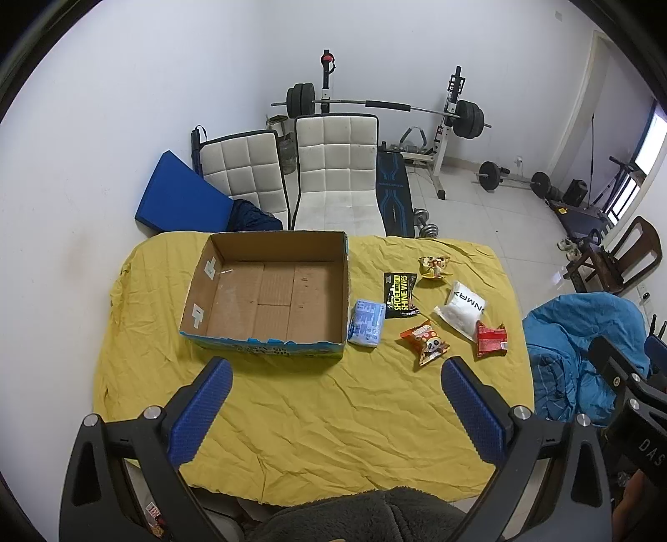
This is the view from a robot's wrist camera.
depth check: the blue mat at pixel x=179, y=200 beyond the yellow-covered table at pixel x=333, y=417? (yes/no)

Yes

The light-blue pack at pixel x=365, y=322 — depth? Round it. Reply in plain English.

The light-blue pack at pixel x=365, y=322 appears at a camera distance of 55 centimeters.

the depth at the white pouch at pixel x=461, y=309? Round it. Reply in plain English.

Measured from the camera, the white pouch at pixel x=461, y=309 is 55 centimeters away.

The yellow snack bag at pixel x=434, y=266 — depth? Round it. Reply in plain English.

The distance between the lens and the yellow snack bag at pixel x=434, y=266 is 64 centimeters.

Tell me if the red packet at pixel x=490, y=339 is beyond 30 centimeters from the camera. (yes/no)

Yes

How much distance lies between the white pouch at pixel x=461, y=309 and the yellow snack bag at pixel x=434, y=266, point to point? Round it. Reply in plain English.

As the crow flies, the white pouch at pixel x=461, y=309 to the yellow snack bag at pixel x=434, y=266 is 14 centimeters.

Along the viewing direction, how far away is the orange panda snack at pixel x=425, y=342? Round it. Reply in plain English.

The scene depth at the orange panda snack at pixel x=425, y=342 is 51 centimeters.

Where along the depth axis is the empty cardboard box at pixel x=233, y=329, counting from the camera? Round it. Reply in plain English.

Relative to the camera, the empty cardboard box at pixel x=233, y=329 sits at a depth of 57 centimeters.

